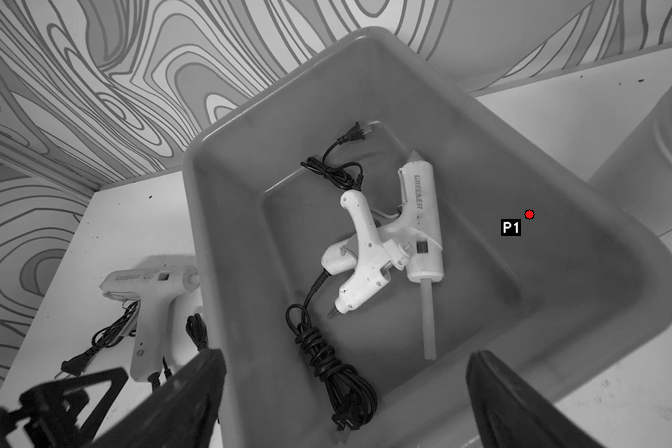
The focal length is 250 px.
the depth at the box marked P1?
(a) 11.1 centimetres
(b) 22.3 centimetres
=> (b) 22.3 centimetres
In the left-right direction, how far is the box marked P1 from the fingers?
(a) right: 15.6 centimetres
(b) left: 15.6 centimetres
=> (a) right: 15.6 centimetres
